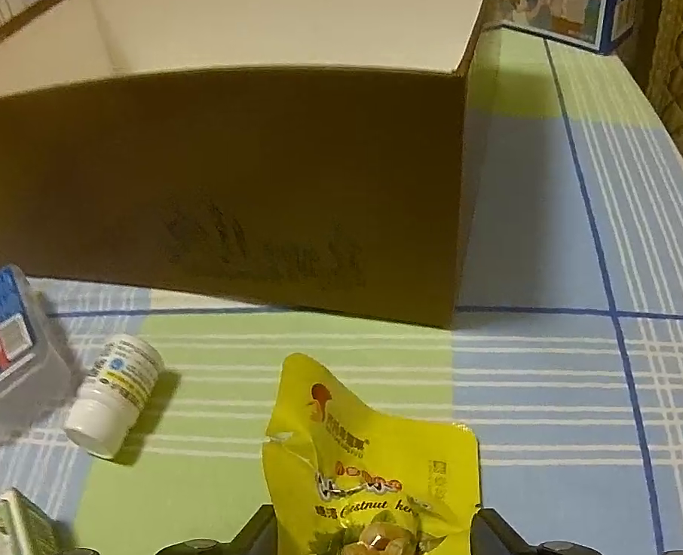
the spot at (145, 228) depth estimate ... 24.4 cm.
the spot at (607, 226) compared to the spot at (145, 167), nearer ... The spot at (145, 167).
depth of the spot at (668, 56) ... 48.7 cm.
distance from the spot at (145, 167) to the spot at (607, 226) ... 22.7 cm.
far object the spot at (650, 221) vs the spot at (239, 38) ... The spot at (239, 38).
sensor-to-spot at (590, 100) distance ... 37.4 cm.
